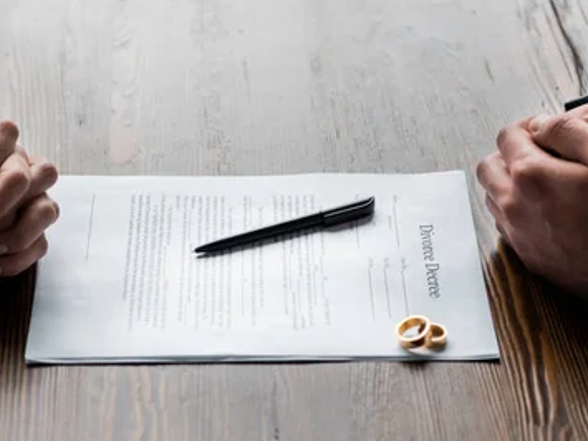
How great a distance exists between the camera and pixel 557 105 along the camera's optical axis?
1123 millimetres

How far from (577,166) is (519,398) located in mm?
229

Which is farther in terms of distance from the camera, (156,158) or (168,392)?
(156,158)

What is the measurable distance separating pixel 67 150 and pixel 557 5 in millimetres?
596

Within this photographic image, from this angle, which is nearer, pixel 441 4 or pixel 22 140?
pixel 22 140

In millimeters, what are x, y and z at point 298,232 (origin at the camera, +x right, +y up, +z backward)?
(4, -11, -974)

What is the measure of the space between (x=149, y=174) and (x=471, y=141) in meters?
0.32

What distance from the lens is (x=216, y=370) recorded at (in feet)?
2.78

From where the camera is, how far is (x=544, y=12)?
126 centimetres

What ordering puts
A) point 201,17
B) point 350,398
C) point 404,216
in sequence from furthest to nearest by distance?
point 201,17 > point 404,216 > point 350,398

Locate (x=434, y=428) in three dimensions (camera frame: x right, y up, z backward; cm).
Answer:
(11, -16, -81)

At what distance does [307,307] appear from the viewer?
899mm

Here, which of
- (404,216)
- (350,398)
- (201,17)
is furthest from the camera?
(201,17)

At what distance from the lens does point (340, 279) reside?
927mm

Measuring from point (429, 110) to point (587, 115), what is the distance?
0.55 ft

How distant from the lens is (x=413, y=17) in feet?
4.09

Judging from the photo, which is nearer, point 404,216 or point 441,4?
point 404,216

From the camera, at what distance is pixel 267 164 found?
41.1 inches

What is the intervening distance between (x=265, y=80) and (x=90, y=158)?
22cm

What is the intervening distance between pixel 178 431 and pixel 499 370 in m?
0.26

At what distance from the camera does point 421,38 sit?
122 centimetres

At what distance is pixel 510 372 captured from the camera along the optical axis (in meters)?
0.86

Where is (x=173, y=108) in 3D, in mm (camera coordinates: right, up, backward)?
(-124, 114, -1111)
